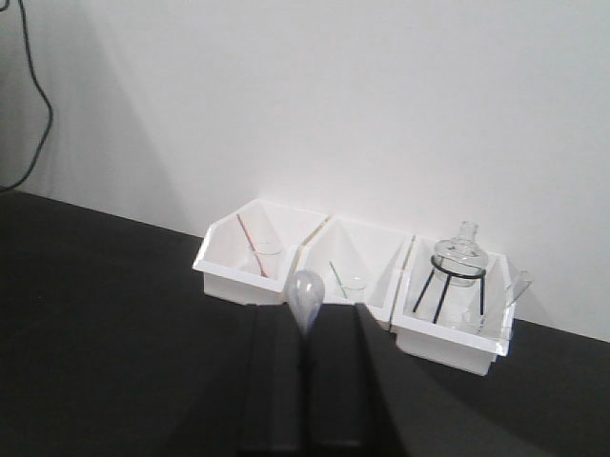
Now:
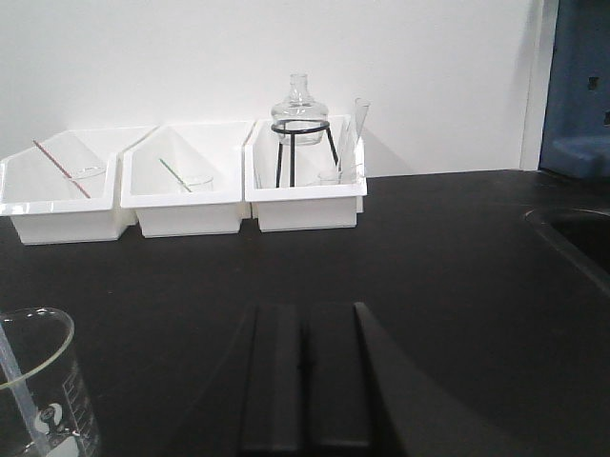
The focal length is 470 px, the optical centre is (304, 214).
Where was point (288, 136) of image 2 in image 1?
[444, 275]
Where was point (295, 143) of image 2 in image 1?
[450, 282]
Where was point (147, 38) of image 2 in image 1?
[343, 147]
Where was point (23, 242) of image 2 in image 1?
[204, 291]
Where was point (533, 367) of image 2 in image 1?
out of view
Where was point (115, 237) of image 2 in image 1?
hidden
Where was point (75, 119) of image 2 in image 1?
[266, 192]
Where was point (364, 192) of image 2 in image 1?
[504, 353]
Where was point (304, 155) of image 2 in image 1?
[453, 291]
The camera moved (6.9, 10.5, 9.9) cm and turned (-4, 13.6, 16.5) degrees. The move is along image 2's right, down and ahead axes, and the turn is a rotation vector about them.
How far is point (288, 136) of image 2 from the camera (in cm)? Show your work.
Match in image 1: (444, 275)
Lens distortion: small
With the camera's turn undone = (444, 275) rotated by (4, -13.6, -16.5) degrees = (336, 216)
Parallax in y = 216 - 136 = 80 px
Pixels from centre = 216 - 214 = 2 px
Depth = (focal length · move down - pixels from centre · move ahead) / parallax = (470 · 10.5 - 2 · 9.9) / 80 = (4935 - 19.8) / 80 = 4915.2 / 80 = 61.4 cm
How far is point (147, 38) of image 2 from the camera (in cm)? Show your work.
Match in image 1: (343, 147)
Lens distortion: small
With the camera's turn undone = (343, 147) rotated by (4, -13.6, -16.5) degrees = (206, 120)
Parallax in y = 120 - 38 = 82 px
Pixels from centre = 120 - 214 = -94 px
Depth = (focal length · move down - pixels from centre · move ahead) / parallax = (470 · 10.5 - (-94) · 9.9) / 82 = (4935 - (-930.6)) / 82 = 5865.6 / 82 = 71.5 cm
